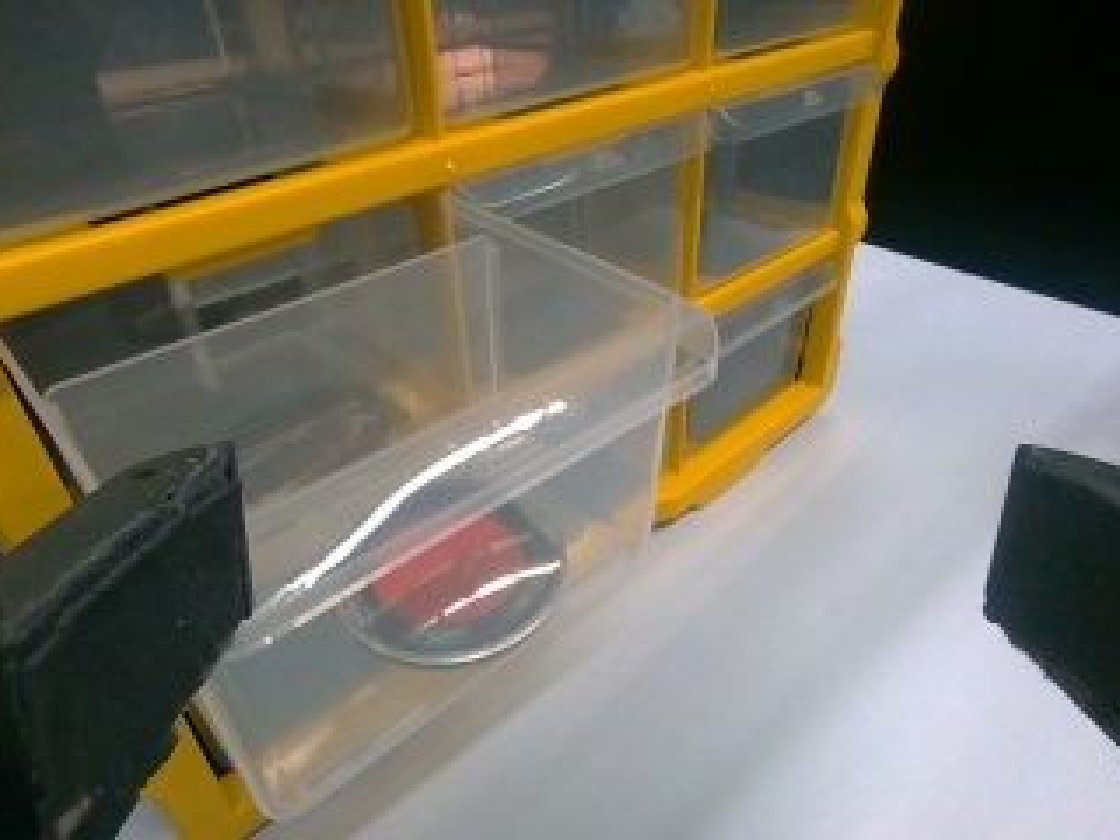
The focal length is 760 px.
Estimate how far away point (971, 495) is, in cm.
40.6
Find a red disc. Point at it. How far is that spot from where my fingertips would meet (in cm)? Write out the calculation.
Where the fingertips would meet: at (614, 470), depth ≈ 11.4 cm
Red disc: at (449, 586), depth ≈ 17.1 cm
Ahead = object depth − fingertip depth = 17.1 − 11.4 = 5.7 cm
Right of the fingertips ≈ -3.2 cm
Down from the fingertips ≈ 3.0 cm
Distance = √(ahead² + right² + down²) = √(5.7² + (-3.2)² + 3.0²) = 7.2 cm
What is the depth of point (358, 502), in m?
0.125
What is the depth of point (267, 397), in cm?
18.3
